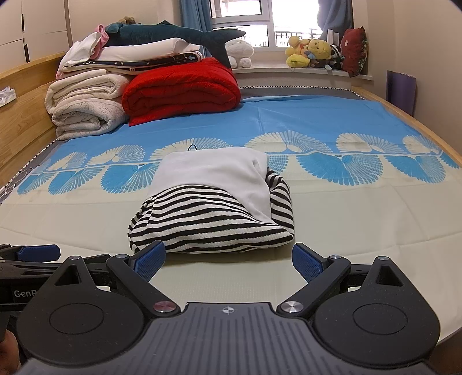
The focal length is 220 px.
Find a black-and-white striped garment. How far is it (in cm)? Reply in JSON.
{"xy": [191, 218], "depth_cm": 33.2}
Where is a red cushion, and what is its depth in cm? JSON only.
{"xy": [355, 41], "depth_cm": 100.7}
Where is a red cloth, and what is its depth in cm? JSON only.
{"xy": [204, 86], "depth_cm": 87.6}
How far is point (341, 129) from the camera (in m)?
0.70
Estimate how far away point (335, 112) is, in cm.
85.9
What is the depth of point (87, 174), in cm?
64.9
